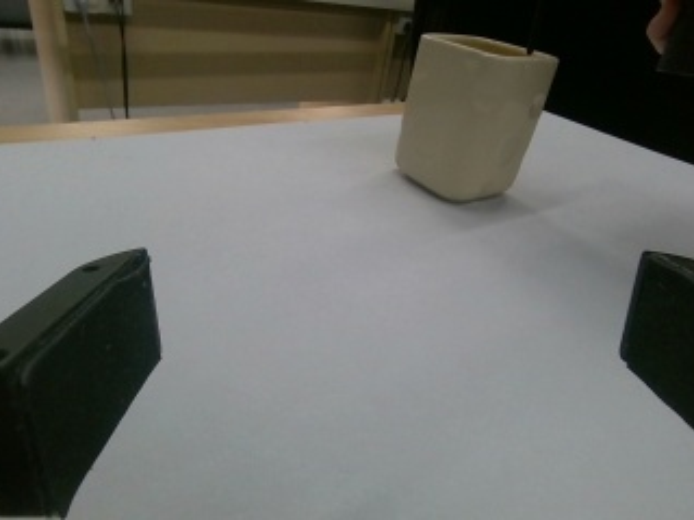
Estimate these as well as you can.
What distance separates the surface at (178, 31) from the camera? 144.3 centimeters
Which is at less depth: the surface at (343, 66) or the surface at (31, 408)? The surface at (31, 408)
In this photo, does the surface at (241, 245) lie less than 67 centimeters from the point the shot was taken from? Yes or no? Yes
